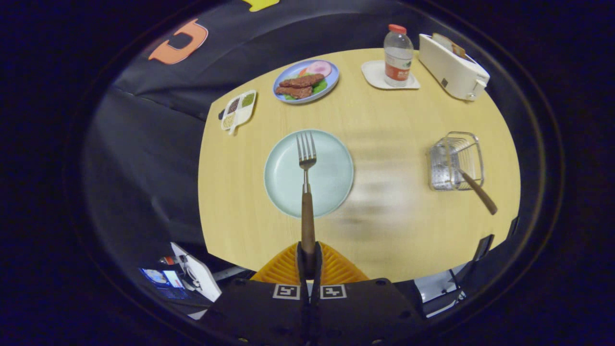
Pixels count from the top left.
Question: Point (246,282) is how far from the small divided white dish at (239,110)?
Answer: About 54.9 cm.

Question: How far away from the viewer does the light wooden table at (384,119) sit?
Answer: About 30.0 cm.

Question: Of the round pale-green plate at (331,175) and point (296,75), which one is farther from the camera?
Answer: Point (296,75).

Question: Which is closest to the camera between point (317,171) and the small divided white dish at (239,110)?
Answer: Point (317,171).

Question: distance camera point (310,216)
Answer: About 14.3 cm.

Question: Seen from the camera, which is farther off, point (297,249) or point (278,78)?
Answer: Point (278,78).

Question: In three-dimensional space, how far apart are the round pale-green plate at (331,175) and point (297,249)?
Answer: About 22.3 cm.

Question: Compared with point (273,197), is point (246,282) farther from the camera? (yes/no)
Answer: No.

